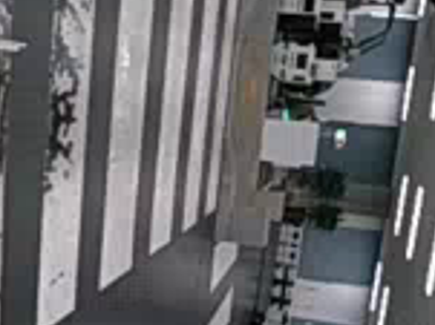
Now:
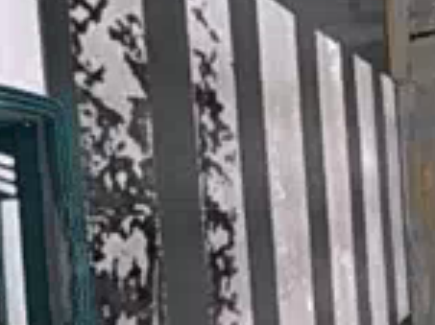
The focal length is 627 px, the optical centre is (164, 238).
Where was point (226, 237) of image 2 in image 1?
[70, 83]
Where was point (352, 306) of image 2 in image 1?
[170, 188]
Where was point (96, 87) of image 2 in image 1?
out of view
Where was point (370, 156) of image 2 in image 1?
[207, 52]
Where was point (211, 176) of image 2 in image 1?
[65, 17]
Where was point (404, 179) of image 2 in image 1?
[232, 84]
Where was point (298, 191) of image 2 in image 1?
[141, 61]
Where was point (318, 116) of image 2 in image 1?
out of view
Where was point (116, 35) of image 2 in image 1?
out of view
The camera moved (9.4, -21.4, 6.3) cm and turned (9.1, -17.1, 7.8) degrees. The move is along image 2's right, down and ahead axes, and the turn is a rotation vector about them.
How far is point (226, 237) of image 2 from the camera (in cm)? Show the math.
In image 1: (70, 83)
Lens distortion: small
Corrected for the turn = (70, 83) rotated by (-9.1, 17.1, -7.8) degrees = (245, 187)
Parallax in y = 187 − 237 = -50 px
Pixels from centre = 187 − 238 = -51 px
Depth = (focal length × move down − pixels from centre × move ahead) / parallax = (627 × (-21.4) − (-51) × 6.3) / (-50) = (-13417.8 − (-321.3)) / (-50) = -13096.5 / (-50) = 261.9 cm
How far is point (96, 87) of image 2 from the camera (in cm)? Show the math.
In image 1: out of view, so can't triangulate
Estimated depth ≈ 192.9 cm
